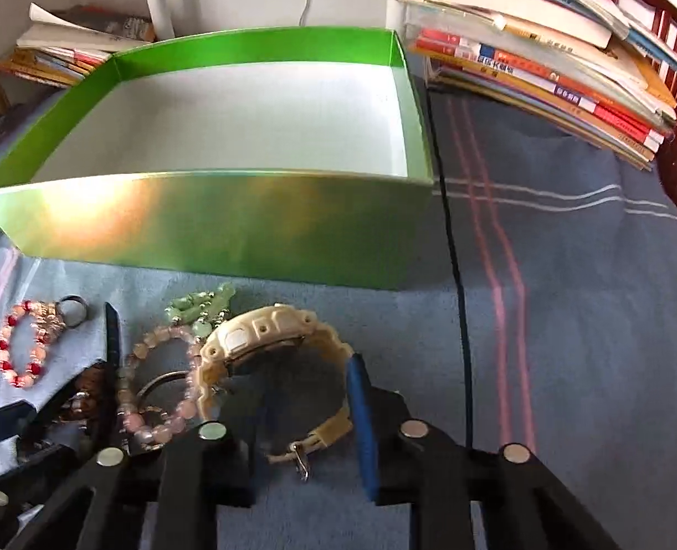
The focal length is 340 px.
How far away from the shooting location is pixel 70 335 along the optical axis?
0.506ft

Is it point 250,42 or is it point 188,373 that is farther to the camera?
point 250,42

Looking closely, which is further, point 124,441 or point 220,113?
point 220,113

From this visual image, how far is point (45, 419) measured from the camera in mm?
100

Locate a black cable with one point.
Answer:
(456, 279)

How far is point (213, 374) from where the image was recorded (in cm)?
11.8

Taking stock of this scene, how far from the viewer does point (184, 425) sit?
124 millimetres

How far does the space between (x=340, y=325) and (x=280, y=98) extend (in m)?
0.228

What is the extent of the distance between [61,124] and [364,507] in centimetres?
34.1

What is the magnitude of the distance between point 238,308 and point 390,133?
176 millimetres

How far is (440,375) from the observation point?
15.2cm

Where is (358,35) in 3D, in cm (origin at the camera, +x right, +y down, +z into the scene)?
(2.1, -19.9, 23.2)

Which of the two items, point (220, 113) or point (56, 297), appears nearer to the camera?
point (56, 297)

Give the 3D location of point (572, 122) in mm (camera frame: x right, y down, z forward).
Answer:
(247, -158, 268)

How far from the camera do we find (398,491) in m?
0.062

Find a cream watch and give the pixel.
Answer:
[257, 335]

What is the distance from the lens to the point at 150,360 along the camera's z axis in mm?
151

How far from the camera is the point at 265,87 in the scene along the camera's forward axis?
0.276 m

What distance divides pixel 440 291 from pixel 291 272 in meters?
0.079
